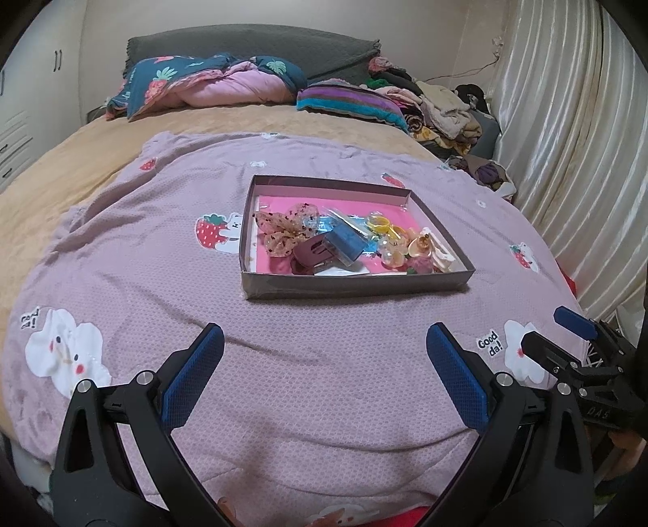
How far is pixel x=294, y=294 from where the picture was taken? It's roughly 10.1 inches from the lens.
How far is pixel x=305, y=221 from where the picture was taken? It's roughly 12.6 inches from the lens.
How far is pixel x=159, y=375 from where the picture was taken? It's roughly 2.6 inches from the lens.
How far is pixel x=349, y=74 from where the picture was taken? It's roughly 64.9 inches from the lens.
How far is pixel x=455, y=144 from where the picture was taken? It's roughly 62.6 inches from the lens.
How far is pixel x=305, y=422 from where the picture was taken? It's roughly 6.8 inches from the lens.
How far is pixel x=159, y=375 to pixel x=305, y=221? Approximately 10.7 inches.
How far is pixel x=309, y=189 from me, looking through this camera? 16.6 inches.
